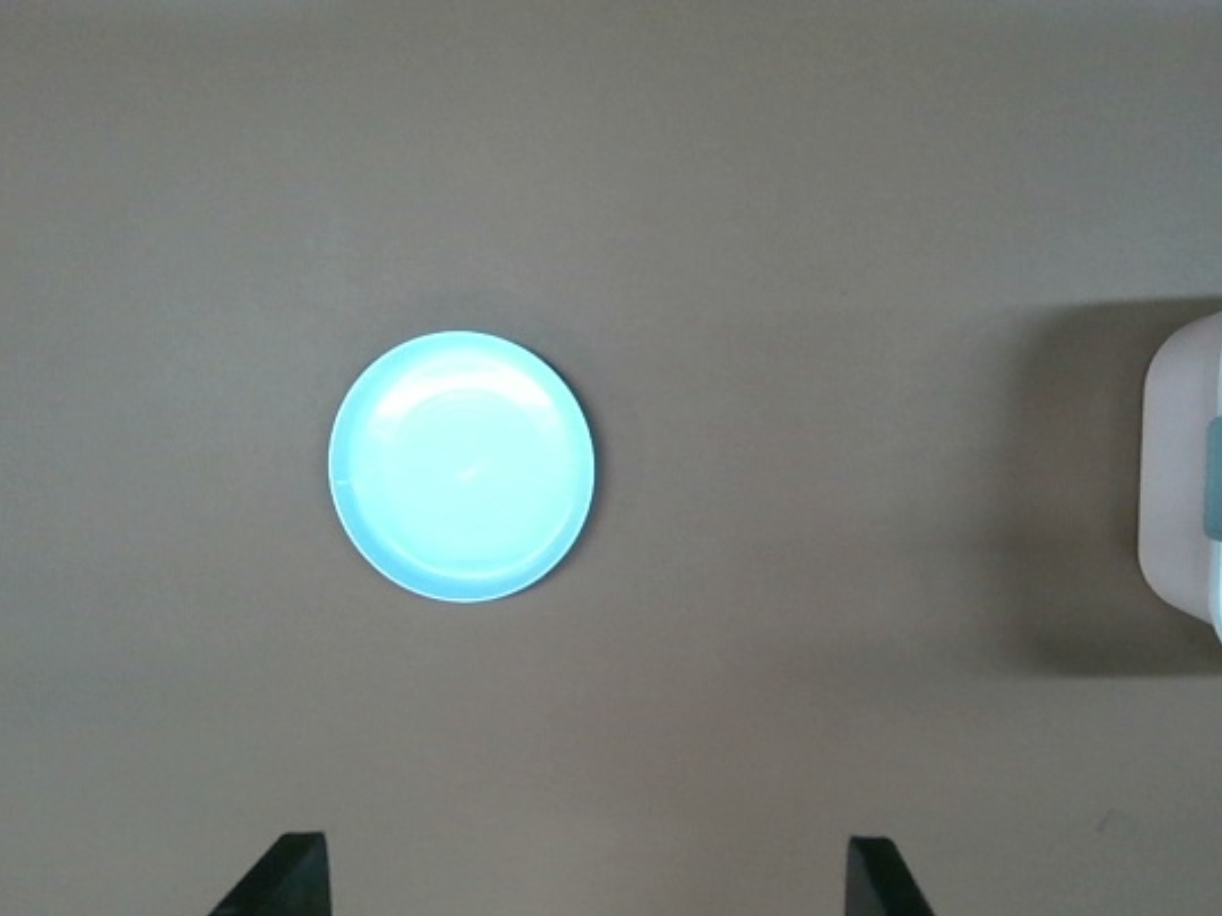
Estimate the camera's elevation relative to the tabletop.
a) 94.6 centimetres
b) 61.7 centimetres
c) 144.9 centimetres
b) 61.7 centimetres
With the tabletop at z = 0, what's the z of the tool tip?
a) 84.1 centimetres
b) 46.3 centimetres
b) 46.3 centimetres
